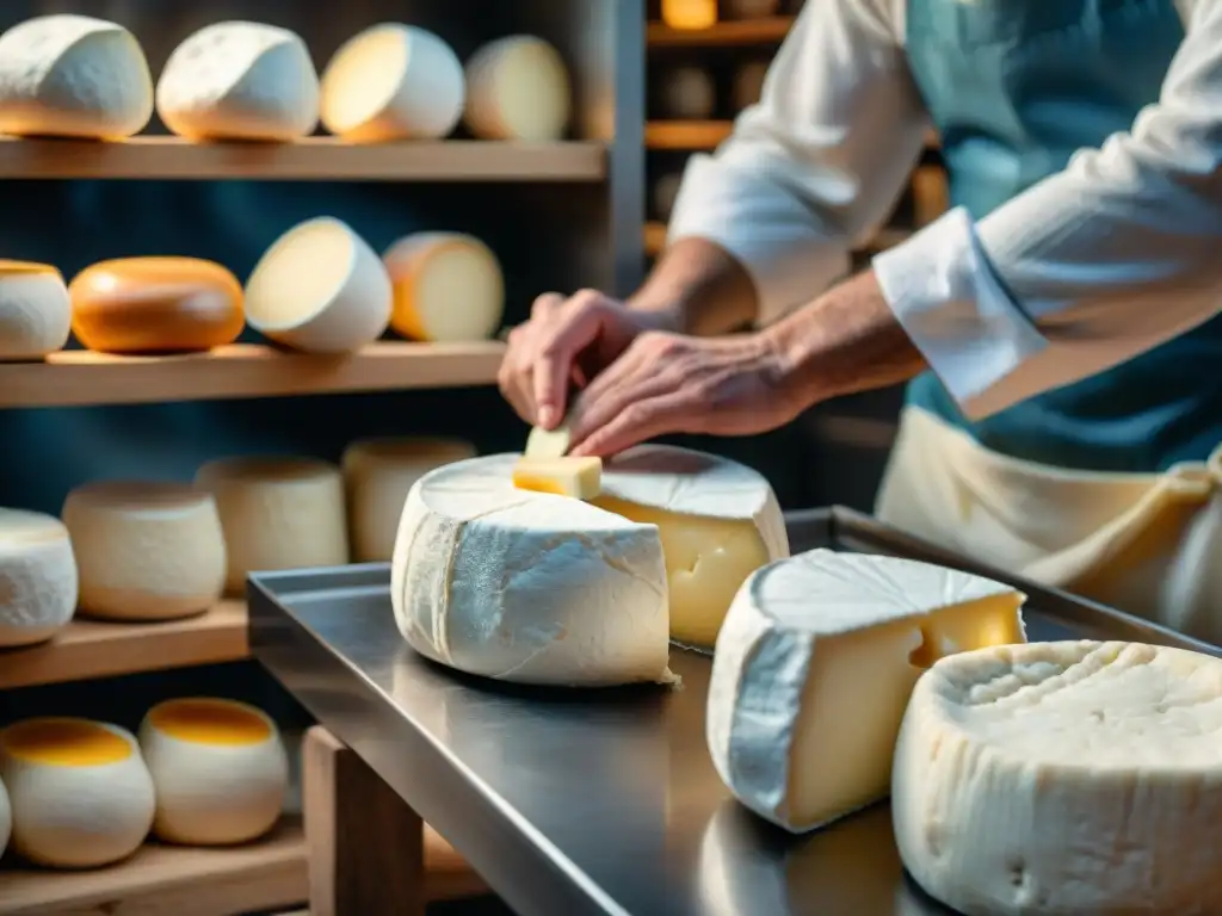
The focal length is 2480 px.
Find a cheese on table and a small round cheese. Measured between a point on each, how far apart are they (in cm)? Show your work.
Cheese on table: at (835, 674), depth ≈ 131.0 cm
Small round cheese: at (155, 305), depth ≈ 205.2 cm
Difference across the image ≈ 55.1 cm
Depth difference = 205.2 - 131.0 = 74.2 cm
Distance = √(difference across the image² + depth difference²) = √(55.1² + 74.2²) = 92.4 cm
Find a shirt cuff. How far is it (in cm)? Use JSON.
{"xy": [958, 310], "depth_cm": 167.5}
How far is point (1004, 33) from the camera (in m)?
1.805
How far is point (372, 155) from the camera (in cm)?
214.2
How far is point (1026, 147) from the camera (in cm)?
184.3
